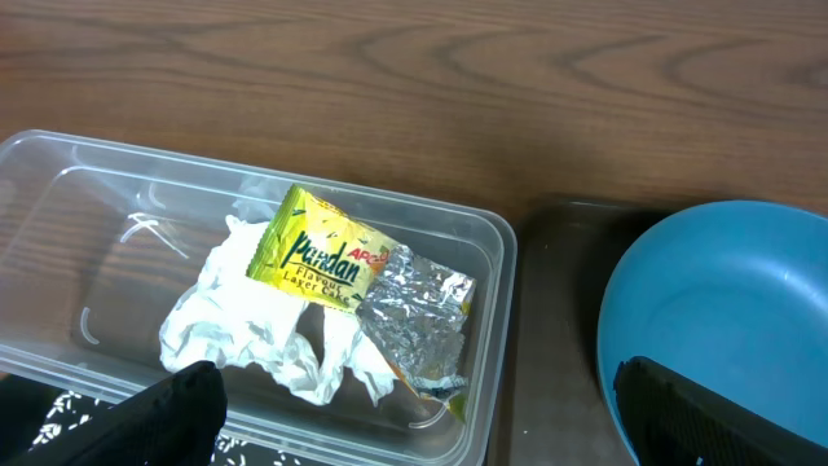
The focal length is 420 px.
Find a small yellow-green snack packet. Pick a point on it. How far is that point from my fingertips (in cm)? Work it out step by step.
Where the fingertips would meet: pixel (413, 382), depth: about 9.5 cm
Small yellow-green snack packet: pixel (320, 258), depth: about 24.1 cm
Ahead = object depth - fingertip depth = 24.1 - 9.5 = 14.6 cm
Right of the fingertips: about -5.5 cm
Down from the fingertips: about -2.0 cm
Total distance = sqrt(ahead^2 + right^2 + down^2) = sqrt(14.6^2 + (-5.5)^2 + (-2.0)^2) = 15.7 cm
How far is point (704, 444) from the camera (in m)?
0.069
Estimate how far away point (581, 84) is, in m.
0.372
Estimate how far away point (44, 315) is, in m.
0.319
